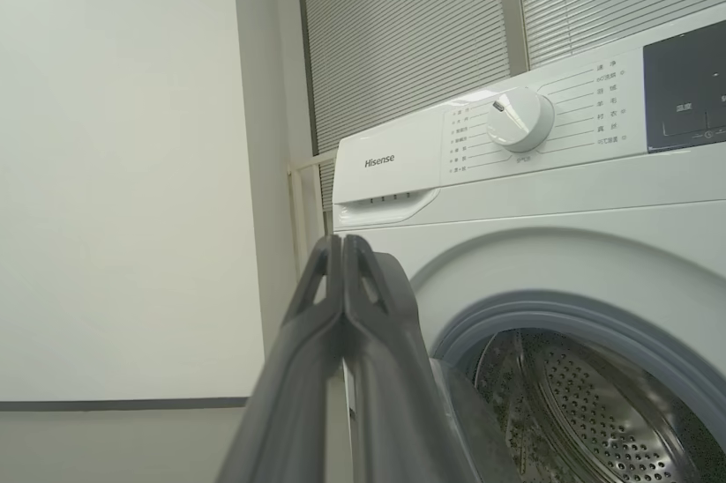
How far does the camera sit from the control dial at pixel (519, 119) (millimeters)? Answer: 376 mm, roughly.
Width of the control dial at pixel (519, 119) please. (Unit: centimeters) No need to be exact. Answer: I'd say 5 cm.
